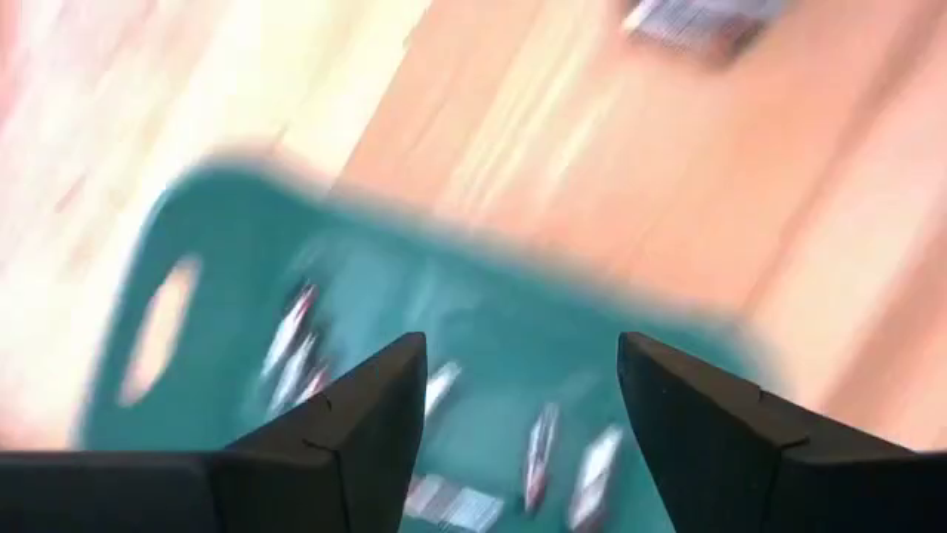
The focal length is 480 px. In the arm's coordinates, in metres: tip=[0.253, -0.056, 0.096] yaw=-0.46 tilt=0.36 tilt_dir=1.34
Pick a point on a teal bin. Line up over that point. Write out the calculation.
Teal bin: pixel (514, 319)
Going straight down, the gripper lands at: (522, 314)
Gap right in the image ≈ -0.004 m
Gap up in the image ≈ -0.002 m
Image right, in the arm's axes = (cos(yaw), sin(yaw)) = (cos(-0.46), sin(-0.46)) = (0.896, -0.444)
Image up, in the arm's axes = (-sin(yaw), cos(yaw)) = (0.444, 0.896)
Move = gap right * image right + gap up * image up = -0.004 * (0.896, -0.444) + (-0.002) * (0.444, 0.896) = (-0.004, 0.000) m
Target = tip + move = (0.253, -0.056) + (-0.004, 0.000) = (0.249, -0.056) m
Length of the move = sqrt((-0.004)^2 + 0.000^2) = 0.004 m
Lined up to begin with (within 0.02 m)? 0.004 < 0.02, so yes
